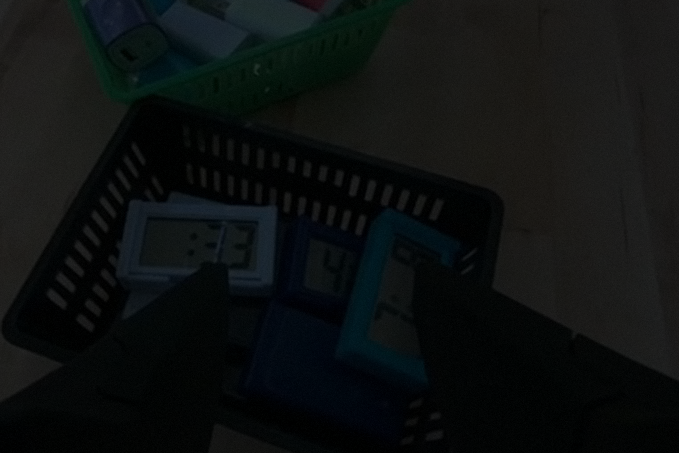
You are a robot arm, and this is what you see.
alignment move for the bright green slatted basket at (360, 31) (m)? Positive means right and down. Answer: (0.033, -0.028)
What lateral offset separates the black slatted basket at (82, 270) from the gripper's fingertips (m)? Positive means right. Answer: -0.084
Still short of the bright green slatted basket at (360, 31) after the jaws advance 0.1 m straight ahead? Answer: yes
